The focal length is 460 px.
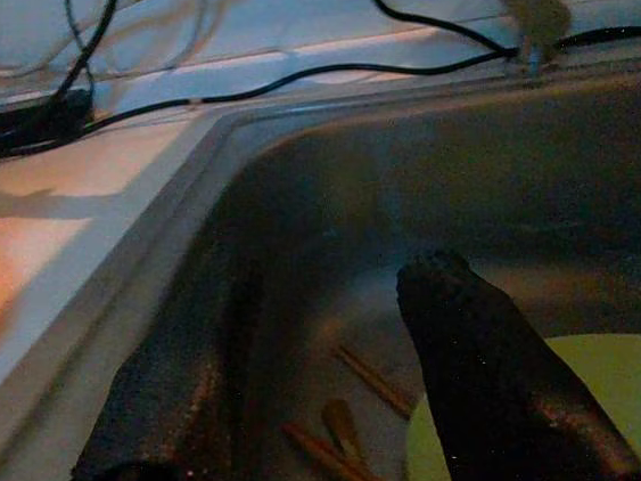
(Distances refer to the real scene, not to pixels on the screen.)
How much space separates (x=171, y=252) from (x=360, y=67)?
10.19 inches

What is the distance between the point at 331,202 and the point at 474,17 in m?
0.205

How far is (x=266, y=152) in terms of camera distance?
0.289 m

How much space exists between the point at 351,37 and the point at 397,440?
315mm

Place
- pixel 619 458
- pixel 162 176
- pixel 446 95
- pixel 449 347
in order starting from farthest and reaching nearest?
1. pixel 446 95
2. pixel 162 176
3. pixel 449 347
4. pixel 619 458

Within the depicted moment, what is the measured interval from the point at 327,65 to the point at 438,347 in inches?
13.56

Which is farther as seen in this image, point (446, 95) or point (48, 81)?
point (48, 81)

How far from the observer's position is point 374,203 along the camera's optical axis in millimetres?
323

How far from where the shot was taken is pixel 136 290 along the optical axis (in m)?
0.161

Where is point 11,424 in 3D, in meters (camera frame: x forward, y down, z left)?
(0.107, 0.045, 0.075)

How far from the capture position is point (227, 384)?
0.065 m

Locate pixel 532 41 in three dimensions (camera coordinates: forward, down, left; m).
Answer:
(0.311, -0.137, -0.146)

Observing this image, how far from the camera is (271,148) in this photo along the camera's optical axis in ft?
0.957

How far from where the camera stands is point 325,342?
323mm

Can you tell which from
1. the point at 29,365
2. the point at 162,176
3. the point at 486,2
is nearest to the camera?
the point at 29,365

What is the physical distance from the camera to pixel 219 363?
64 millimetres

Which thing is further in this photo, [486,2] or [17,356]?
[486,2]

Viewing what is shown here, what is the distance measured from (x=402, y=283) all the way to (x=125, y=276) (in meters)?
0.106

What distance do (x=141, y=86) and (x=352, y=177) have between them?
0.226m

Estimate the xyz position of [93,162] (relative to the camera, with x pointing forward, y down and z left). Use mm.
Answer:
(309, -55, 160)

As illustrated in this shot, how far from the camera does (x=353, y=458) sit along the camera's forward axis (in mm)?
248

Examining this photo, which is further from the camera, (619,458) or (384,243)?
(384,243)

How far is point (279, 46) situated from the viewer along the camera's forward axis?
0.392m
